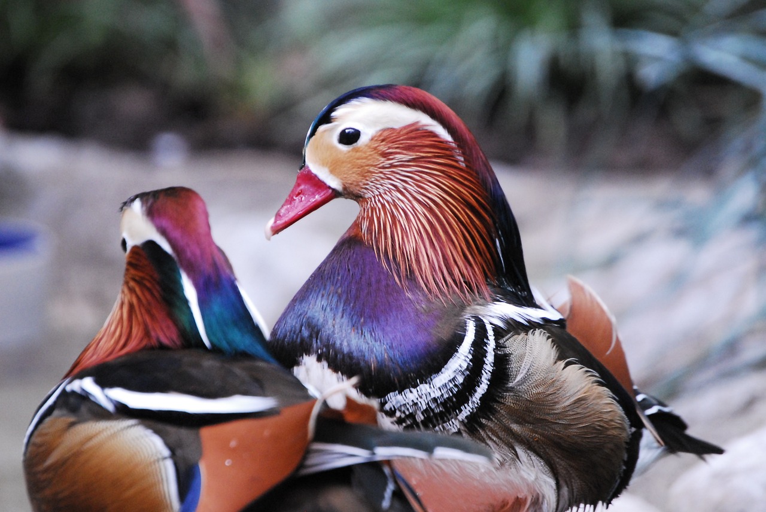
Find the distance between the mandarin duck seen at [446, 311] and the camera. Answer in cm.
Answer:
49.2 centimetres
